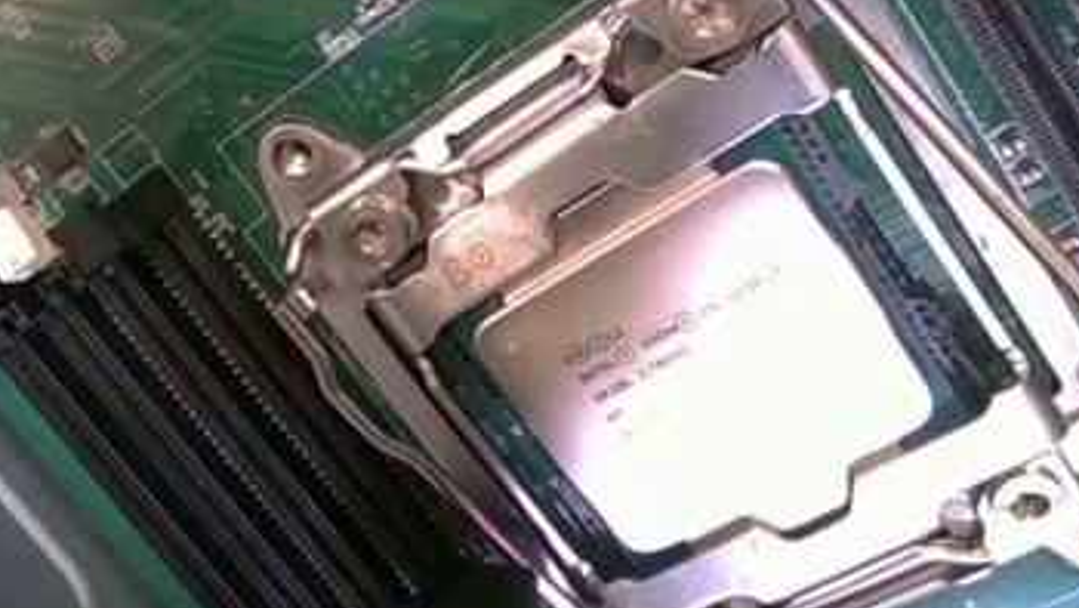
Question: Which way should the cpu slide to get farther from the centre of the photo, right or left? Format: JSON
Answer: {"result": "right"}

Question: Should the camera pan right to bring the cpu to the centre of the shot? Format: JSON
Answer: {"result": "yes"}

